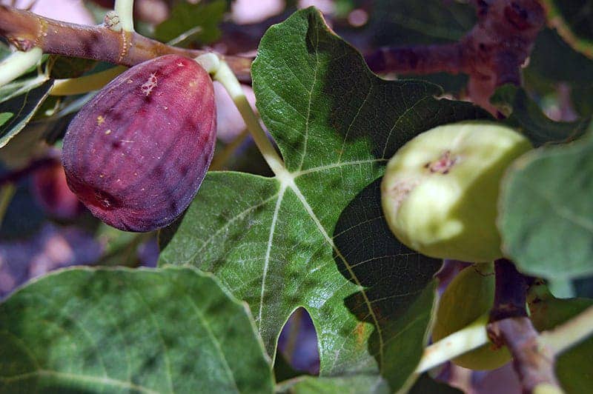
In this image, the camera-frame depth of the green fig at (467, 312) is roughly 36 centimeters.
